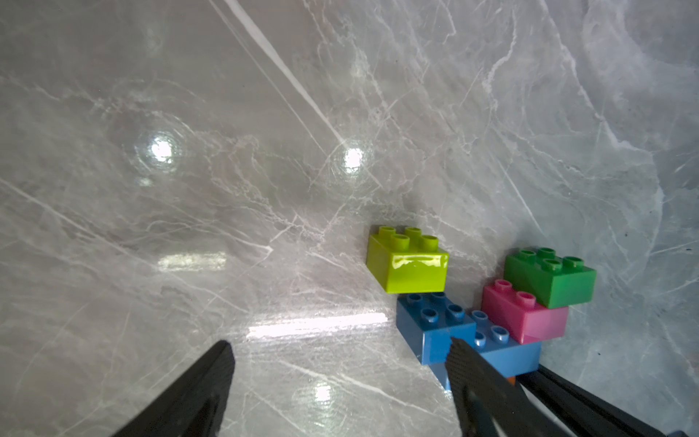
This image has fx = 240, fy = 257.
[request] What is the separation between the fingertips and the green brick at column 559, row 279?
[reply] 5.2 inches in a straight line.
